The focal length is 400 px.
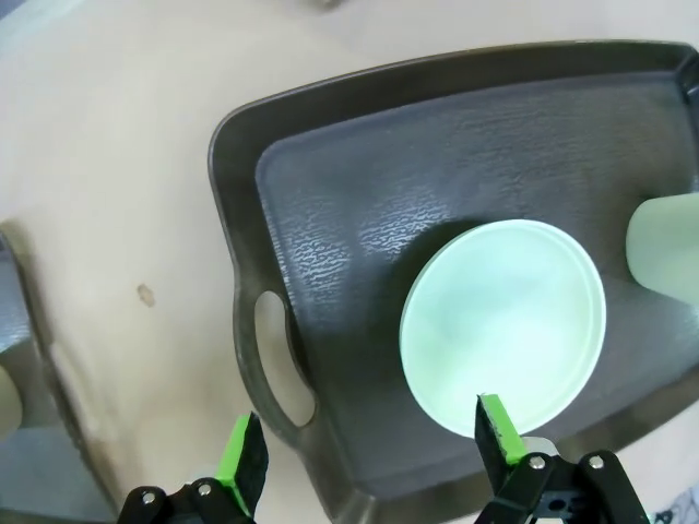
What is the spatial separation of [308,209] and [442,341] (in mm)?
106

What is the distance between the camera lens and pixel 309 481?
25.0cm

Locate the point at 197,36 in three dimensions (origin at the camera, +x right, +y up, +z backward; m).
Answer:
(-0.091, 0.146, -0.207)

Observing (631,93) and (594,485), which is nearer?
(594,485)

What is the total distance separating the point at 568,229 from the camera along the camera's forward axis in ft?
0.80

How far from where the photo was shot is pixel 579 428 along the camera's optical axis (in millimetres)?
258

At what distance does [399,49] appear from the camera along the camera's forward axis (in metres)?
0.22

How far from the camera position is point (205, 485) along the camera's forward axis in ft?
0.29

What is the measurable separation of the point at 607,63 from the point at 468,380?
25.6 centimetres

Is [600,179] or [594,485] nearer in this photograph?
[594,485]

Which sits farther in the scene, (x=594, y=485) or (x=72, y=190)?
(x=72, y=190)

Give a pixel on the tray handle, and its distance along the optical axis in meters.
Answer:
(277, 360), 0.235 meters

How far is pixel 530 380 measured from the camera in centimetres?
21.5

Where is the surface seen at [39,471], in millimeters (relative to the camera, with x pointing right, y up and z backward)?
(-250, -165, -226)

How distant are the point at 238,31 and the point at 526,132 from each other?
198mm

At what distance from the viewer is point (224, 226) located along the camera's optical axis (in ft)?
0.68

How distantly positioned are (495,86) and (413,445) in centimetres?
24.8

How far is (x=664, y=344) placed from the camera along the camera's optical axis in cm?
25.9
